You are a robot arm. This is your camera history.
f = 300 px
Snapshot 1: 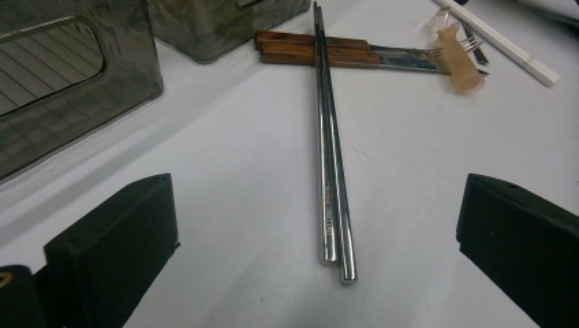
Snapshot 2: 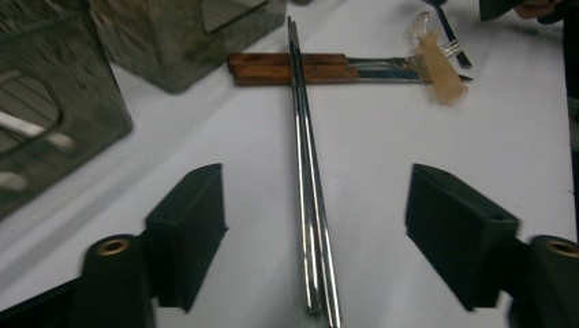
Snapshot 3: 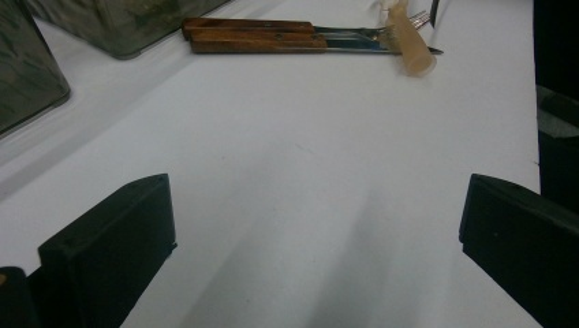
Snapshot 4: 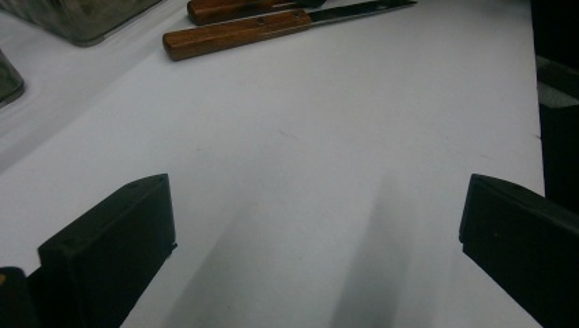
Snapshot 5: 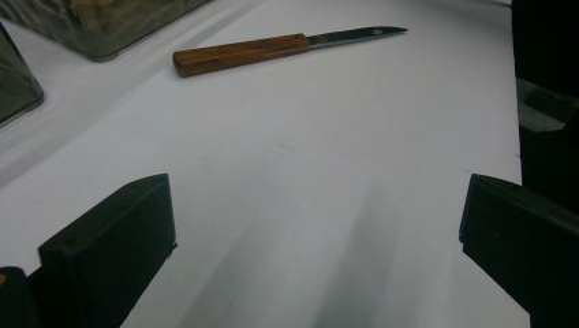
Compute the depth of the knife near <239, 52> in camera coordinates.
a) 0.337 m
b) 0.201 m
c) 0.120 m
b) 0.201 m
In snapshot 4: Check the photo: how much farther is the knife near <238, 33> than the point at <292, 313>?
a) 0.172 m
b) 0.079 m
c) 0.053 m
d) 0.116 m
b) 0.079 m
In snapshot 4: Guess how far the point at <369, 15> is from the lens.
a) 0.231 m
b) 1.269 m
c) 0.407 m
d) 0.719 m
a) 0.231 m
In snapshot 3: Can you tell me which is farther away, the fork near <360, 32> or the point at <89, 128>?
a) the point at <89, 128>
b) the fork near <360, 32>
b) the fork near <360, 32>
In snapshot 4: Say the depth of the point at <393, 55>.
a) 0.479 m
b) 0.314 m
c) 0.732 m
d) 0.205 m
d) 0.205 m
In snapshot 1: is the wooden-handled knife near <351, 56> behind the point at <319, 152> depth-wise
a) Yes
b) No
a) Yes
